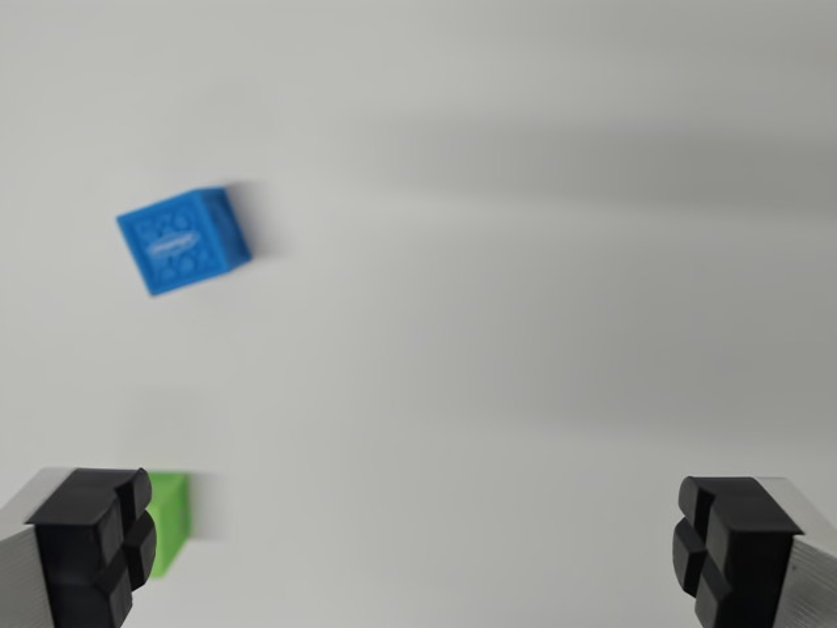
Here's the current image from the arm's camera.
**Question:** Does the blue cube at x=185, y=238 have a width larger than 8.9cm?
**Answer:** No.

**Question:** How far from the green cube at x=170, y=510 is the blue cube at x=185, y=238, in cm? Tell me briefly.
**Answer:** The distance of the blue cube at x=185, y=238 from the green cube at x=170, y=510 is about 19.8cm.

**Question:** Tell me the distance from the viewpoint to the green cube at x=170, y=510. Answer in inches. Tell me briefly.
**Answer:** The green cube at x=170, y=510 sits 18.6in from the camera.

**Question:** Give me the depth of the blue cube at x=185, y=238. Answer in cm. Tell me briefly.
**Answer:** The blue cube at x=185, y=238 is at a depth of 41.1cm.

